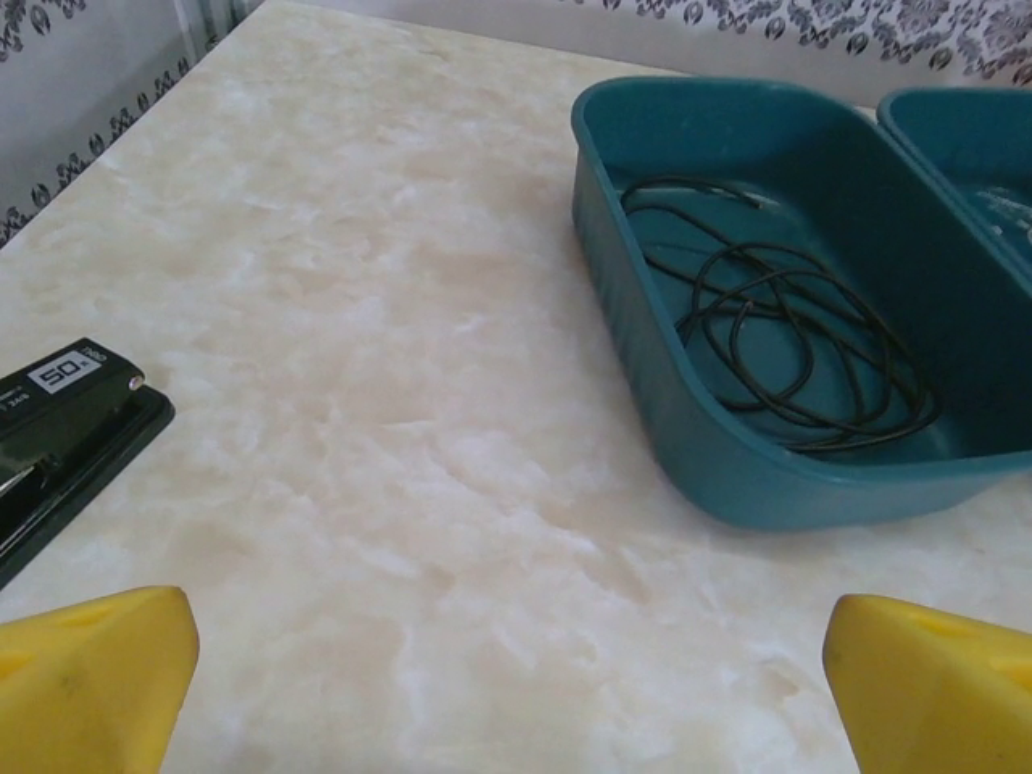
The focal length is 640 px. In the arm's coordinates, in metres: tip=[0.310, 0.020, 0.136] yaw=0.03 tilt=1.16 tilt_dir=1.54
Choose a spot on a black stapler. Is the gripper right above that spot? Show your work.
Black stapler: pixel (65, 428)
Spot straight below the gripper: (456, 772)
Error right in the picture ~ -0.138 m
Error up in the picture ~ 0.092 m
Picture right, in the arm's axes = (cos(yaw), sin(yaw)) = (cos(0.03), sin(0.03)) = (1.000, 0.030)
Picture up, in the arm's axes = (-sin(yaw), cos(yaw)) = (-0.030, 1.000)
Move = error right * picture right + error up * picture up = -0.138 * (1.000, 0.030) + 0.092 * (-0.030, 1.000) = (-0.141, 0.088) m
Goal = tip + move = (0.310, 0.020) + (-0.141, 0.088) = (0.169, 0.108) m
Distance to move = sqrt((-0.141)**2 + 0.088**2) = 0.166 m
Lined up (within 0.02 m)? 0.166 >= 0.02, so no
